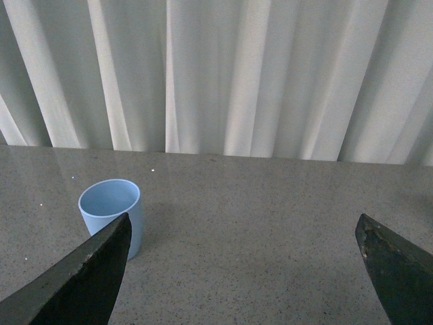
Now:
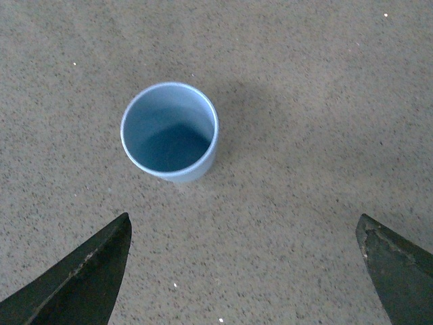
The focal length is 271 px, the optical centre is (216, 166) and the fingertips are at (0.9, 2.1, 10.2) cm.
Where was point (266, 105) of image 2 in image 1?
[179, 212]
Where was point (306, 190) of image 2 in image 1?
[213, 256]
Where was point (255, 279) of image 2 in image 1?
out of view
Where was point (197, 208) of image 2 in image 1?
[128, 281]
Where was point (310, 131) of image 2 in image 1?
[211, 222]
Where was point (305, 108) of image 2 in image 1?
[205, 211]
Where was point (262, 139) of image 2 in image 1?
[178, 230]
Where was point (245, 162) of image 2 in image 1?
[167, 245]
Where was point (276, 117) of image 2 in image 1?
[186, 218]
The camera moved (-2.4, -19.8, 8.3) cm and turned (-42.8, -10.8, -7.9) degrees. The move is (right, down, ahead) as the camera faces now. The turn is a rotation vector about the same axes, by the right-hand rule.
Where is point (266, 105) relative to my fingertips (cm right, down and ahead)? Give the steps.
Same point in image 1: (179, 212)
Lens distortion: small
Without the rotation = (179, 212) rotated by (42.8, 10.8, 7.9) degrees = (240, -13)
Shift in y = -13 - 105 = -118 px
Pixels from centre = -13 - 166 = -179 px
Depth = (focal length * move down - pixels from centre * move ahead) / shift = (271 * (-19.8) - (-179) * 8.3) / (-118) = (-5365.8 - (-1485.7)) / (-118) = -3880.1 / (-118) = 32.9 cm
Right of the camera: about 6.2 cm
Down from the camera: about -7.5 cm
From the fingertips = (right, down, depth) - fingertips = (6.2, -7.5, 32.9) - (0.9, 2.1, 10.2) = (5.3, -9.6, 22.7) cm
Is that point where the fingertips would close? no
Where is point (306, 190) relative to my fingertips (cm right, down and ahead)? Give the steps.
Same point in image 1: (213, 256)
Lens distortion: small
Without the rotation = (213, 256) rotated by (42.8, 10.8, 7.9) degrees = (270, 45)
Shift in y = 45 - 190 = -145 px
Pixels from centre = 45 - 166 = -121 px
Depth = (focal length * move down - pixels from centre * move ahead) / shift = (271 * (-19.8) - (-121) * 8.3) / (-145) = (-5365.8 - (-1004.3)) / (-145) = -4361.5 / (-145) = 30.1 cm
Right of the camera = (x - centre x) * depth / focal length = (306 - 216) * 30.1 / 271 = 10.0 cm
Down from the camera = (y - centre y) * depth / focal length = (190 - 166) * 30.1 / 271 = 2.7 cm
From the fingertips = (right, down, depth) - fingertips = (10.0, 2.7, 30.1) - (0.9, 2.1, 10.2) = (9.1, 0.6, 19.9) cm
Is that point where the fingertips would close? no
